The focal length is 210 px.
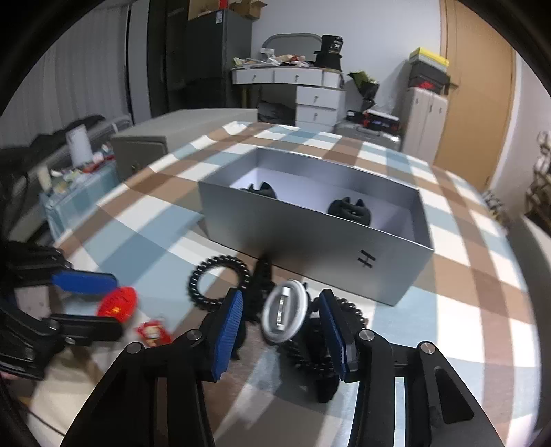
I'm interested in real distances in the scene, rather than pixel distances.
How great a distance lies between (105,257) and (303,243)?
0.681 ft

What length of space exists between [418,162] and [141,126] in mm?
865

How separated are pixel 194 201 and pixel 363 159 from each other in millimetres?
342

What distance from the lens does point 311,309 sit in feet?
0.439

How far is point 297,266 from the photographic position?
0.549ft

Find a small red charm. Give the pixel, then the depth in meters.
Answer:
[154,332], 0.107 meters

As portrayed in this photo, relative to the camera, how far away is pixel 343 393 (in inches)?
4.00

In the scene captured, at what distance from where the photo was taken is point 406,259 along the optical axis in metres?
0.120

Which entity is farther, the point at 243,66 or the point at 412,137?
the point at 243,66

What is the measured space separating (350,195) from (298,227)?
0.097m

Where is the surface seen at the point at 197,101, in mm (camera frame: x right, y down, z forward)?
(-848, -1389, 1685)

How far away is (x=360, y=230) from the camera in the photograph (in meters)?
0.124

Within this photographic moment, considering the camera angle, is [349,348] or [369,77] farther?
[369,77]

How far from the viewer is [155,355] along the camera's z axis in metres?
0.063

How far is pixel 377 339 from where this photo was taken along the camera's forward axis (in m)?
0.068

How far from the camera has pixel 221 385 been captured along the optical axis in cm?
10.4

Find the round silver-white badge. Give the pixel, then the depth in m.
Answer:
[284, 316], 0.123 m

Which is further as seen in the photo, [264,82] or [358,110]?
[358,110]

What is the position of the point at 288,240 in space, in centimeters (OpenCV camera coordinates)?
(0.5, 0.1, 15.5)
